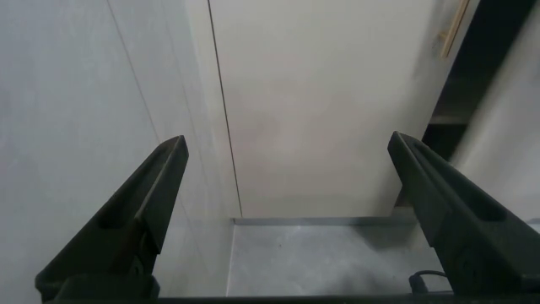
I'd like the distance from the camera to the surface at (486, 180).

about 628 millimetres

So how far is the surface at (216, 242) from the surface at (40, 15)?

about 496 millimetres

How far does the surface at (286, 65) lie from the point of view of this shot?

about 448 millimetres

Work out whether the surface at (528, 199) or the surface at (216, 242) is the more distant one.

the surface at (528, 199)

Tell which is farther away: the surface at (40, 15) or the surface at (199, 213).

the surface at (199, 213)

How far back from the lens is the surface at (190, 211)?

about 390 millimetres

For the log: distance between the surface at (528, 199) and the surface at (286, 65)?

about 709 millimetres

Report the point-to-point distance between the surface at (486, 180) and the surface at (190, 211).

about 659 millimetres

